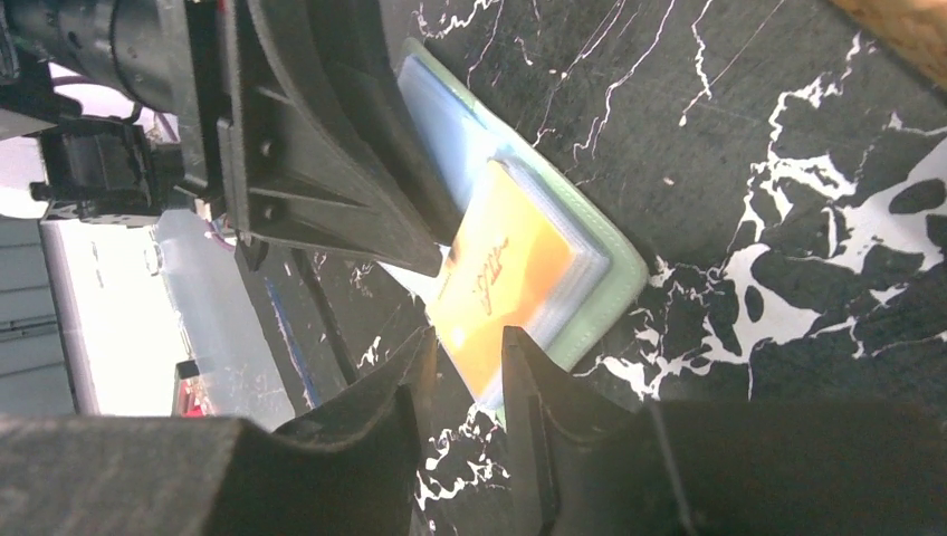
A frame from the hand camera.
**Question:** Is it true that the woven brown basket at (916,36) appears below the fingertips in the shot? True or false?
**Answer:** False.

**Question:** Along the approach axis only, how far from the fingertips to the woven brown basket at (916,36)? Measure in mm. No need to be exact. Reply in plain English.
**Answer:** 16mm from the fingertips.

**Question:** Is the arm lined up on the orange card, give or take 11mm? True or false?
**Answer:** false

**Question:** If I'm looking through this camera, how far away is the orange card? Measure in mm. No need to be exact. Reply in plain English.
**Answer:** Looks like 185mm.

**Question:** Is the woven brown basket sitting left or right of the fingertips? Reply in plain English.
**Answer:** It's right for the woven brown basket.

